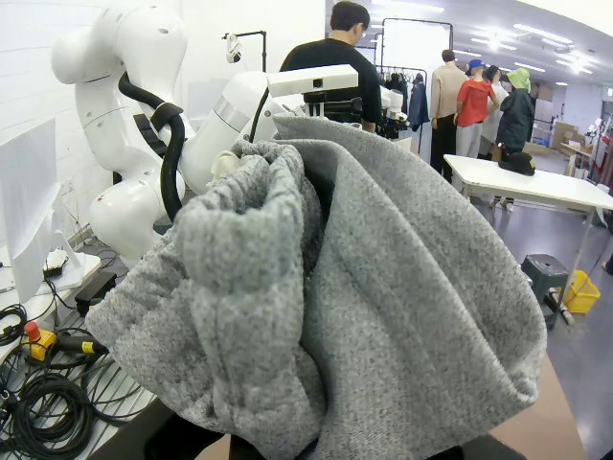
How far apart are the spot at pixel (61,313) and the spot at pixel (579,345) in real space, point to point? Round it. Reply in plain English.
The distance is about 8 feet.
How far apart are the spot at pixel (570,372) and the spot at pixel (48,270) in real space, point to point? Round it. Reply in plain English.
The distance is about 8 feet.
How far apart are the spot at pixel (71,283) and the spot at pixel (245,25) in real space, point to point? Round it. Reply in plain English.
The distance is about 11 feet.
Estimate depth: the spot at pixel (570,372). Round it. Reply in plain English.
Looks like 5 feet.
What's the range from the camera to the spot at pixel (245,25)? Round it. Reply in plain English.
The depth is 11 feet.
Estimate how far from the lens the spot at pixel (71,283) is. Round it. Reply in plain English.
3 feet, roughly.
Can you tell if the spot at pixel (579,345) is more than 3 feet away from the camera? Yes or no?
yes
